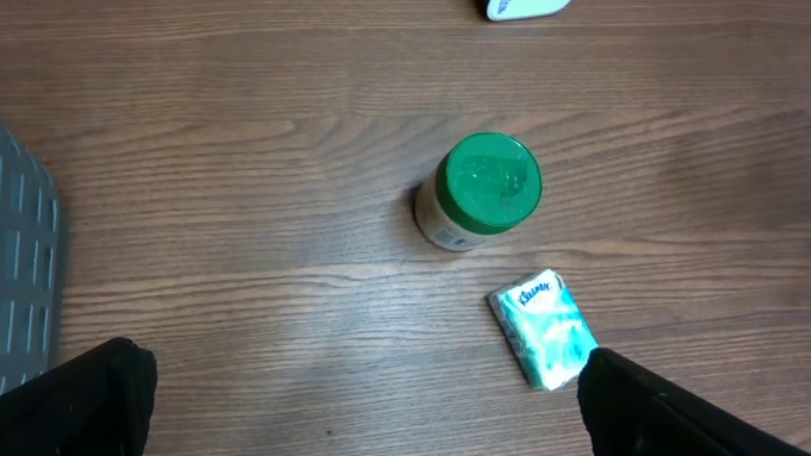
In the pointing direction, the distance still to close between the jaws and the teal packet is 7.0 in.
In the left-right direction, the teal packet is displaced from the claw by 5.3 in to the right.
